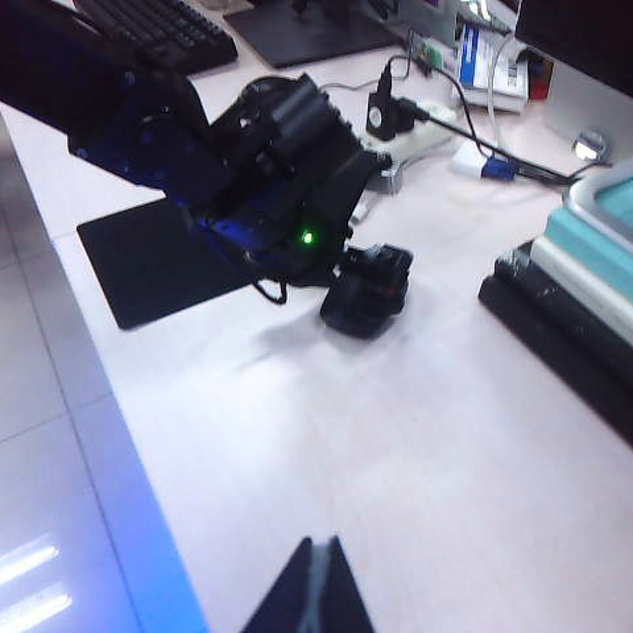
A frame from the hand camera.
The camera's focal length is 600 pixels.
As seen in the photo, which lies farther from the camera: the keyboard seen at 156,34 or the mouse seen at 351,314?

The keyboard is further away.

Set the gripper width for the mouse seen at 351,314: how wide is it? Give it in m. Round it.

About 0.06 m.

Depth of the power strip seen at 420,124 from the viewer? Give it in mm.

Roughly 724 mm from the viewpoint.

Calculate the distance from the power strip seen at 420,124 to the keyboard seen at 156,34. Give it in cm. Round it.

About 46 cm apart.

